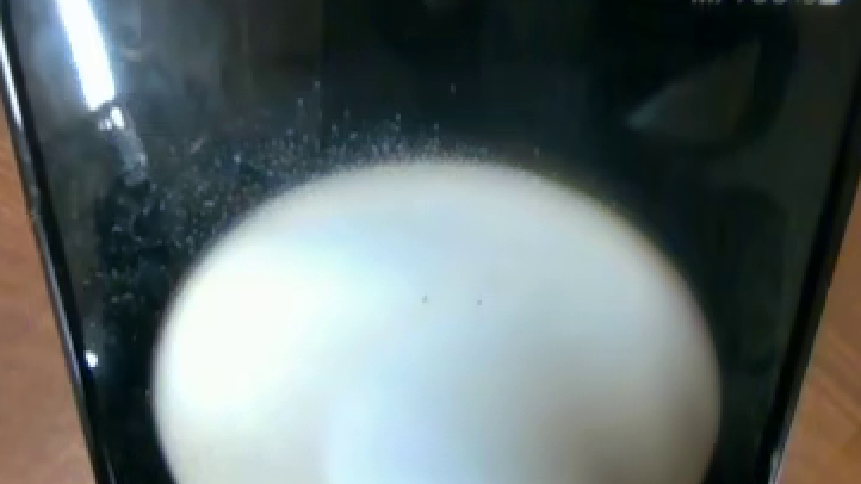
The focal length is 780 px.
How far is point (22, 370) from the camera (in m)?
0.24
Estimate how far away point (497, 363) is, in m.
0.08
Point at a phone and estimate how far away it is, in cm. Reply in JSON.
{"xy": [640, 53], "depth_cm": 6.3}
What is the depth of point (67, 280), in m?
0.07
